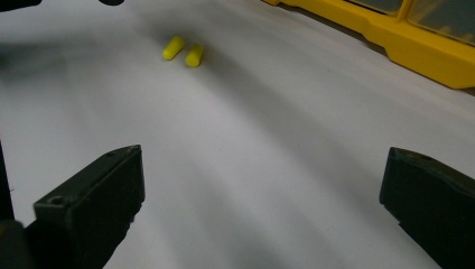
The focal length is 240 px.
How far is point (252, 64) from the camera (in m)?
0.218
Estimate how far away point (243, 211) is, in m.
0.140
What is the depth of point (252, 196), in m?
0.145
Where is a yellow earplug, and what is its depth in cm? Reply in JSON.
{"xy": [175, 46], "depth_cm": 23.6}
